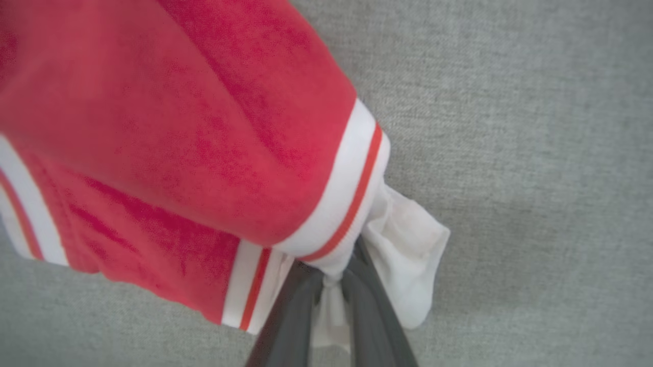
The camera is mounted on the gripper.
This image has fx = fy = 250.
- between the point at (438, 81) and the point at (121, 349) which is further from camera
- the point at (121, 349)
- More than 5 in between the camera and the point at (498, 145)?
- no
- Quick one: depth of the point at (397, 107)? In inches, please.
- approximately 3.5 in
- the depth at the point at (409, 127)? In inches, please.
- approximately 3.6 in
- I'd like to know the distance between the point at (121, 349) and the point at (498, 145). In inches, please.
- approximately 7.2 in
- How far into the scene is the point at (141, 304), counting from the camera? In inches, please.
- approximately 4.2 in
